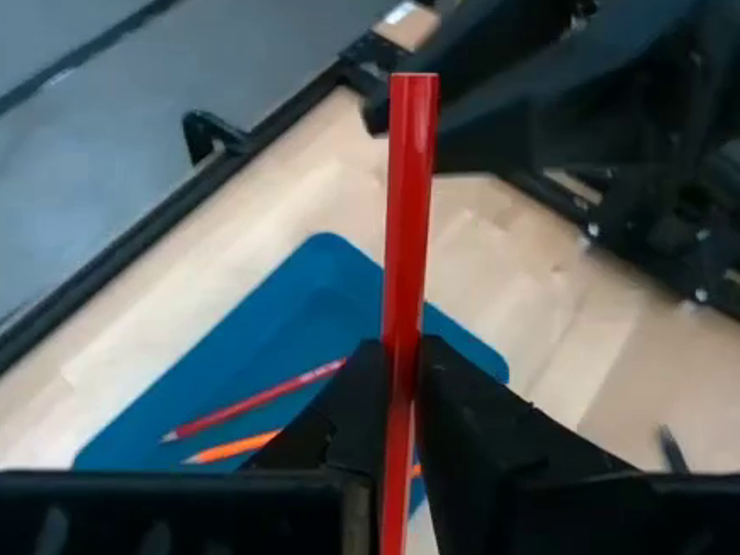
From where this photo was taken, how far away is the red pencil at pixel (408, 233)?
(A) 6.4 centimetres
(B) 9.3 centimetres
B
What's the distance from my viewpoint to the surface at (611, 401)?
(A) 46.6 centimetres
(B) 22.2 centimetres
A
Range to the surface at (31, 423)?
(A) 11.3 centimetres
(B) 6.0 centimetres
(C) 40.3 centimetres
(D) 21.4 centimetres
C
